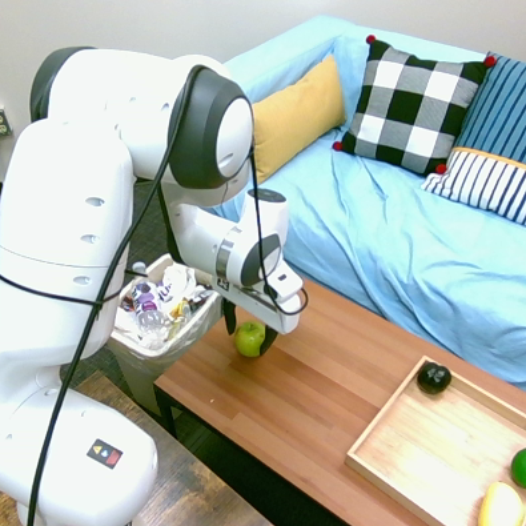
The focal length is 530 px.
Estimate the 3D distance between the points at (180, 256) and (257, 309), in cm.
22.1
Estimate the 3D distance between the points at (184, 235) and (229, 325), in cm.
33.7
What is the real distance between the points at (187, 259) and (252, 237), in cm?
11.4
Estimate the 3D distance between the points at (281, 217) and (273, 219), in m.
0.022
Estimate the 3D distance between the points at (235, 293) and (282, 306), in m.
0.126
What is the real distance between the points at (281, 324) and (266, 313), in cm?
3.7
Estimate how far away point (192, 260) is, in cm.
86.4
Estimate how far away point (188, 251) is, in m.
0.856
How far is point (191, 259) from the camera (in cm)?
86.4
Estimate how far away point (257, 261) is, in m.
0.829
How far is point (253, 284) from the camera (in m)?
0.853
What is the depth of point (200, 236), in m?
0.851
